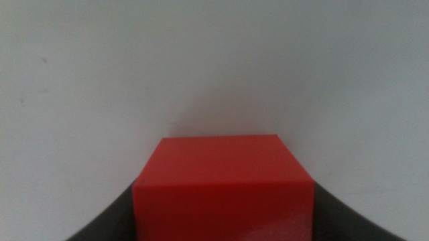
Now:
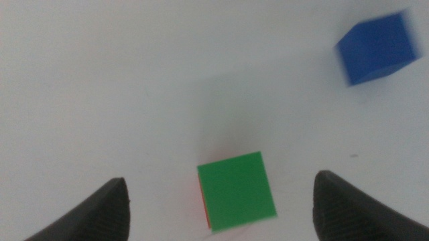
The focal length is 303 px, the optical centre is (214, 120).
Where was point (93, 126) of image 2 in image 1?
out of view
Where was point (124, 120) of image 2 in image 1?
out of view
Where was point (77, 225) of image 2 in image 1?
on the gripper
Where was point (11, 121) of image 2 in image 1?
out of view
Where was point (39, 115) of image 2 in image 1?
out of view
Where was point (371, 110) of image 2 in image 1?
out of view
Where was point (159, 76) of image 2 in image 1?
out of view
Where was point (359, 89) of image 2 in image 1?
out of view
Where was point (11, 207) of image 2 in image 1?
out of view
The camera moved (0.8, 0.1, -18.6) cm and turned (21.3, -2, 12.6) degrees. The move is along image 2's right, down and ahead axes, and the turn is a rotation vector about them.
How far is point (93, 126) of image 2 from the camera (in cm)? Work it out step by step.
Match in image 1: out of view, so can't triangulate
Depth ≈ 31.3 cm
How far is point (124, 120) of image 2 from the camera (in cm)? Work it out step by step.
Match in image 1: out of view, so can't triangulate
Depth ≈ 31.6 cm
